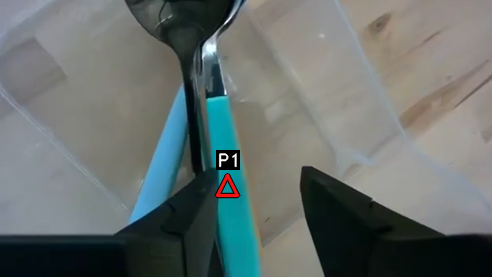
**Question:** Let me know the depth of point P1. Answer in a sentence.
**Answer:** I'd say 115 mm.

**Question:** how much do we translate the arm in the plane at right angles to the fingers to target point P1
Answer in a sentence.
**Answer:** The offset is 14 mm to the left and 6 mm down.

